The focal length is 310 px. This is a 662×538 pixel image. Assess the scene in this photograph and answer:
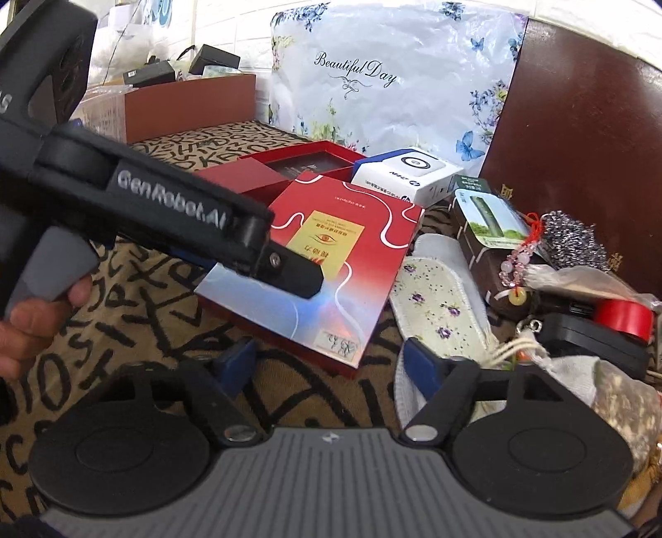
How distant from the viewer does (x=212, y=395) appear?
70mm

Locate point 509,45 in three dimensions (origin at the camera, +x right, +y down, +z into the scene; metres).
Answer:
(0.187, -0.238, 0.220)

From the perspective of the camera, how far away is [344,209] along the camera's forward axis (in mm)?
212

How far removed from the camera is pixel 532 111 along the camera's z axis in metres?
0.239

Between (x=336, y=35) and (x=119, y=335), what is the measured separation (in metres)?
0.482

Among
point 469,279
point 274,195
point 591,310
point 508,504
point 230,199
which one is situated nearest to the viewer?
point 508,504

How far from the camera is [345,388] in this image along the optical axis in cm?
14.7

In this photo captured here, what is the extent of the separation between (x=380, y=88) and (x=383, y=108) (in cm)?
2.9

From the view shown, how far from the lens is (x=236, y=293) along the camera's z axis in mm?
164

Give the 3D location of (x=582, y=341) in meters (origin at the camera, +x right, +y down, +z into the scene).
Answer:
(0.126, 0.035, 0.115)

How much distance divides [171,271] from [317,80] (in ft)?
1.375

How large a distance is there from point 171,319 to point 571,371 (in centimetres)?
21.7

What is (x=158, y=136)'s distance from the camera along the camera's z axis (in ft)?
1.567

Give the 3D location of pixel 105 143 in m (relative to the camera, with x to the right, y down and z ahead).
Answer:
(-0.063, -0.035, 0.063)

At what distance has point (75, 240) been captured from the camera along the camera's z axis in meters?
0.092

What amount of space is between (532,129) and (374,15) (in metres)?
0.265

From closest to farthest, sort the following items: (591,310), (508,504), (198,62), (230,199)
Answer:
1. (508,504)
2. (230,199)
3. (591,310)
4. (198,62)

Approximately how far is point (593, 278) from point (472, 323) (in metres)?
0.084

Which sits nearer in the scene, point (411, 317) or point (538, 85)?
point (411, 317)

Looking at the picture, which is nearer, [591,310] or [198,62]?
[591,310]

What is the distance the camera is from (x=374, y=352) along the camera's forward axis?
167 millimetres

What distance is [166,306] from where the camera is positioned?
0.174 m
